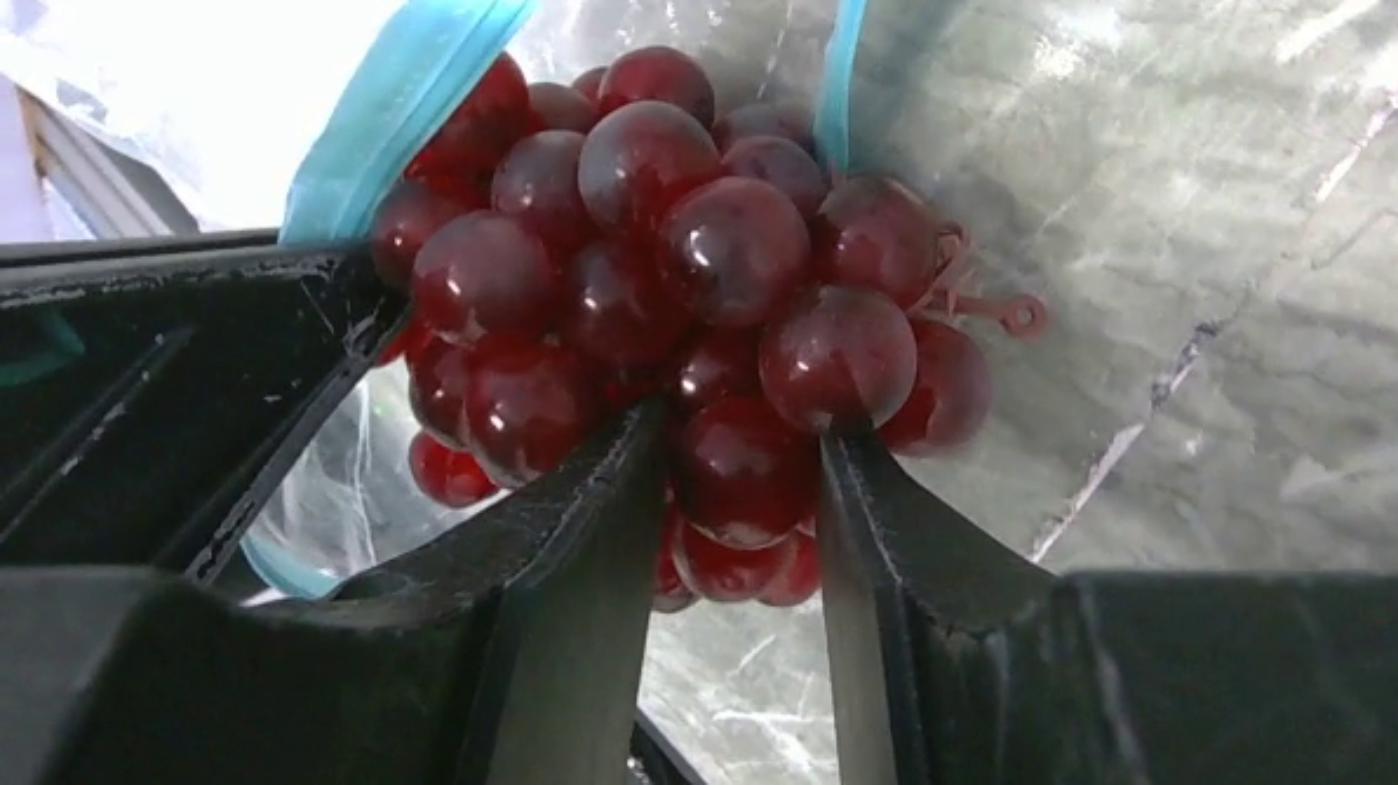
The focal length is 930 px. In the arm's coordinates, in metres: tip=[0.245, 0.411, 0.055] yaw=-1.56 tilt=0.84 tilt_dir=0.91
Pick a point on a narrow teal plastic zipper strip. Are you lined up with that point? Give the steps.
Narrow teal plastic zipper strip: pixel (435, 48)
Where the gripper would land if it went straight down: (876, 338)
Offset right in the picture: about -0.028 m
Offset up in the picture: about 0.058 m
Picture right, in the arm's axes = (cos(yaw), sin(yaw)) = (cos(-1.56), sin(-1.56)) = (0.011, -1.000)
Picture up, in the arm's axes = (-sin(yaw), cos(yaw)) = (1.000, 0.011)
Move = offset right * picture right + offset up * picture up = -0.028 * (0.011, -1.000) + 0.058 * (1.000, 0.011) = (0.058, 0.029) m
New position = tip + move = (0.245, 0.411) + (0.058, 0.029) = (0.303, 0.440) m
Length of the move = sqrt(0.058^2 + 0.029^2) = 0.065 m
Lined up (within 0.02 m)? 0.065 >= 0.02, so no
